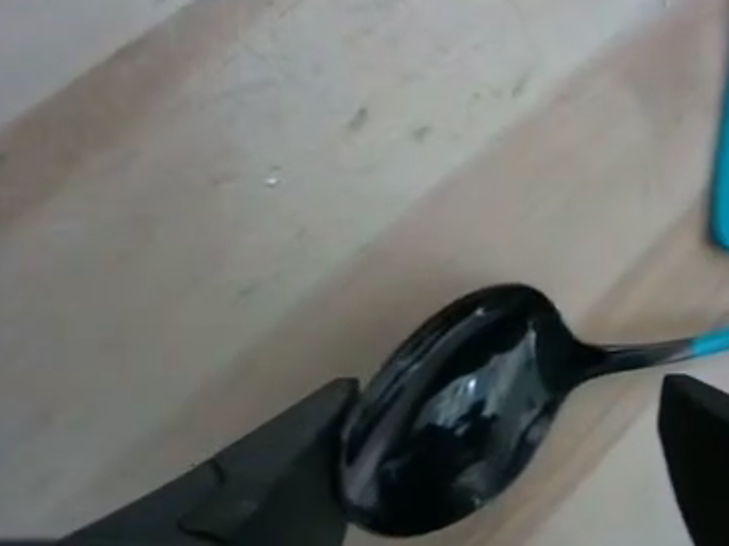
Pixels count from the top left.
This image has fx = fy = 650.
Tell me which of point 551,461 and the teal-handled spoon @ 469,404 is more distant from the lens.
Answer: point 551,461
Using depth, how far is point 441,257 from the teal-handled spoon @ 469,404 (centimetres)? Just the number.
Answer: 2.9
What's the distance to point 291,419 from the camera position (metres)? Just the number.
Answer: 0.089
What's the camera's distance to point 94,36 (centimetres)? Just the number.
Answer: 9.4
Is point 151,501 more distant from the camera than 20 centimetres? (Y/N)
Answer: N
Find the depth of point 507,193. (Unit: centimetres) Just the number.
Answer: 12.0
